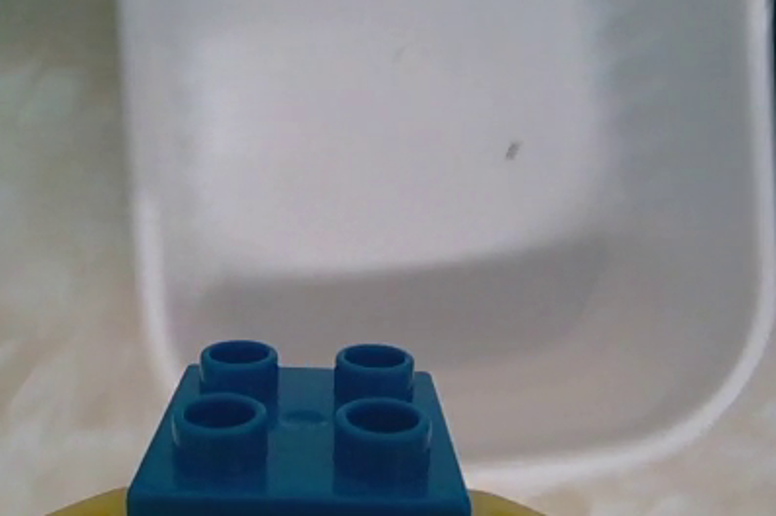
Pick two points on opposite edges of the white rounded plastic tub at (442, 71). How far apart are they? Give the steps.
Actual size ≈ 18.2 cm
Edges: (127, 146), (773, 119)
Apparent size = √((773 - 127)² + (146 - 119)²) = 647 px
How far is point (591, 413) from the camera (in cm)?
22.1
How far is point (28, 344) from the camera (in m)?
0.247
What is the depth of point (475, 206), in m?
0.256
